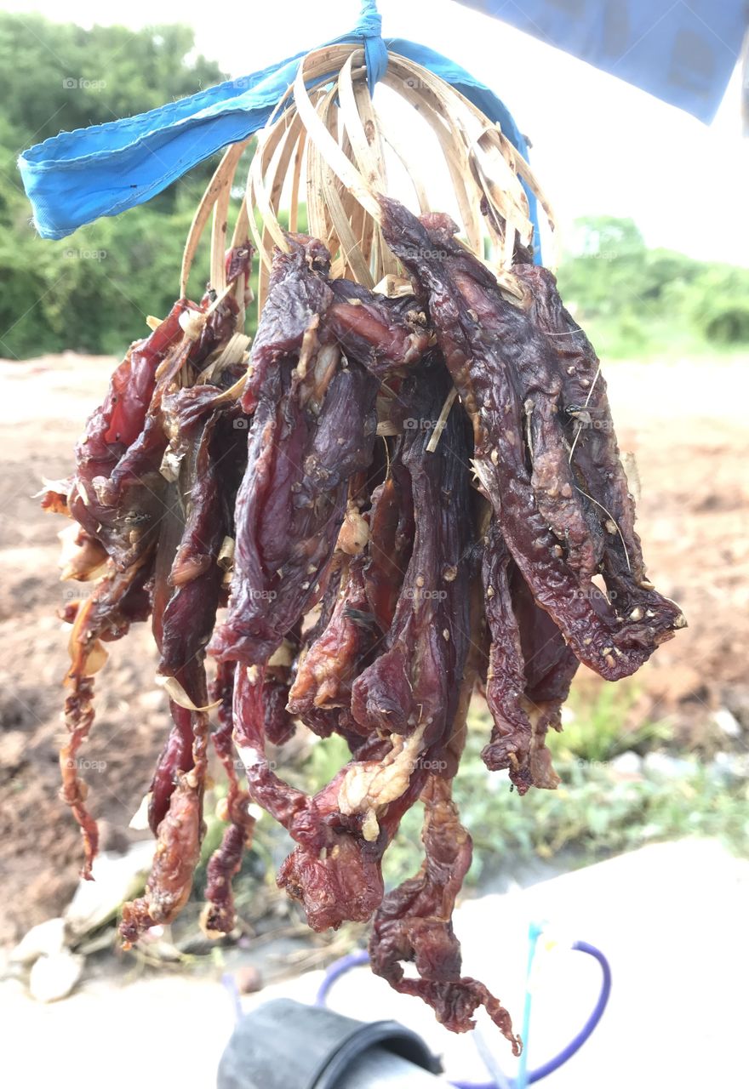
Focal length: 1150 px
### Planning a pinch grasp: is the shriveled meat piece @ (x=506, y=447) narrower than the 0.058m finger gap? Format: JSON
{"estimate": true}

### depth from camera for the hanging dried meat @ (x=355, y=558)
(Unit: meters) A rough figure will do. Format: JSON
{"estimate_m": 0.43}

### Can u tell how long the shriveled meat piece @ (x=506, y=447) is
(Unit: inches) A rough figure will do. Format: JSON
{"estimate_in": 7}

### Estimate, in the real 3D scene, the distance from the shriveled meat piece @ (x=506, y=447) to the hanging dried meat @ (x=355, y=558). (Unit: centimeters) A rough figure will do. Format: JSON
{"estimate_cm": 8}

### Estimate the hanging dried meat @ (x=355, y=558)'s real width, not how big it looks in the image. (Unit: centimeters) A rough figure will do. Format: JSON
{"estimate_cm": 22}

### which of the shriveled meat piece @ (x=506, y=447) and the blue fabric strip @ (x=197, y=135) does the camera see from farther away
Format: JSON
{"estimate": "blue fabric strip"}

